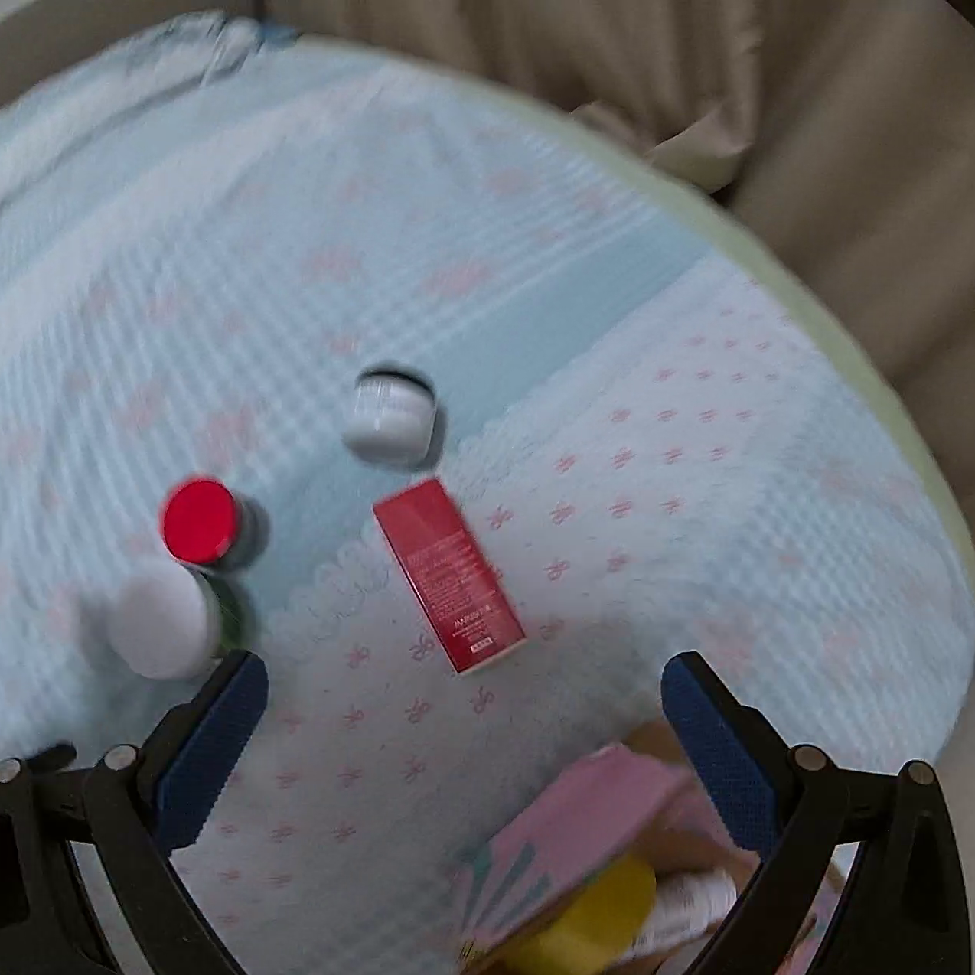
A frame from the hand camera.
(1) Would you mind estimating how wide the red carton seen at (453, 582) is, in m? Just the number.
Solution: 0.040
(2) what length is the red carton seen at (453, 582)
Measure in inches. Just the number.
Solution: 3.9
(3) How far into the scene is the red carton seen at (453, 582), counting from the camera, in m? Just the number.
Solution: 0.237
